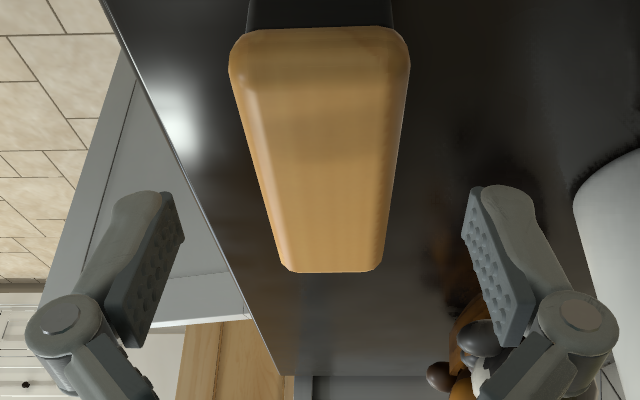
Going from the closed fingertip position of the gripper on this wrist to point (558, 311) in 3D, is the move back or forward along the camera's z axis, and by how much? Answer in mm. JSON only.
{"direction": "back", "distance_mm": 35}

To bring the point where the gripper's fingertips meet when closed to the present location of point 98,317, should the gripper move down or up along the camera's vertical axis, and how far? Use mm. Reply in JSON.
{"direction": "down", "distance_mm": 19}

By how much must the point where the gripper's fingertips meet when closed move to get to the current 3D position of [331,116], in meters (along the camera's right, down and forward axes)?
(0.003, -0.023, 0.000)

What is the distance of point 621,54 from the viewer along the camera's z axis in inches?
5.84

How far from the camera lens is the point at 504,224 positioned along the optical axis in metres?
0.10

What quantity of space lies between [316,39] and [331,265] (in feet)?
0.35

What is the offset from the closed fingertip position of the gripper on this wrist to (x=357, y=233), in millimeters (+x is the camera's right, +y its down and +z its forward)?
(13, 9, 52)

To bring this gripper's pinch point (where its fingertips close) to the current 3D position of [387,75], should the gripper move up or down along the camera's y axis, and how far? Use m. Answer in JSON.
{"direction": "up", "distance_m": 0.031}

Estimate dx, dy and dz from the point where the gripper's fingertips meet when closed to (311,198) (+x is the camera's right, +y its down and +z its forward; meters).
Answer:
(-0.003, -0.003, 0.032)

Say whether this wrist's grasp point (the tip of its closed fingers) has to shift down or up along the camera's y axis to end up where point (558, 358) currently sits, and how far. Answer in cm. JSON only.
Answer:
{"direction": "down", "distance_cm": 2.3}

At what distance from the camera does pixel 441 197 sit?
220 millimetres

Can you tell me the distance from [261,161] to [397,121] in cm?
4.0

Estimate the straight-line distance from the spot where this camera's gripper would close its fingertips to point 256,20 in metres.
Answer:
0.05

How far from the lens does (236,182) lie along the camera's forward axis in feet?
0.69

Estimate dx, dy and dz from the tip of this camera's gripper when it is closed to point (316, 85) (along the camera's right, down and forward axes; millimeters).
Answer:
(-1, -29, -9)

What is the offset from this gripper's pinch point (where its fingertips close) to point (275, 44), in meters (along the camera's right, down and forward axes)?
(-0.010, -0.038, -0.010)

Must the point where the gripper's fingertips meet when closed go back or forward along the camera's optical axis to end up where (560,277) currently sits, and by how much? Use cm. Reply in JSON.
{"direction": "back", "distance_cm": 2.8}

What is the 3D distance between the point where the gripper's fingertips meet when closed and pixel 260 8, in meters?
0.05

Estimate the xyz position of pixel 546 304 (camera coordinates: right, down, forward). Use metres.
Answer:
(0.040, 0.019, 0.086)

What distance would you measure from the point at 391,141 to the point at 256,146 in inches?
1.44
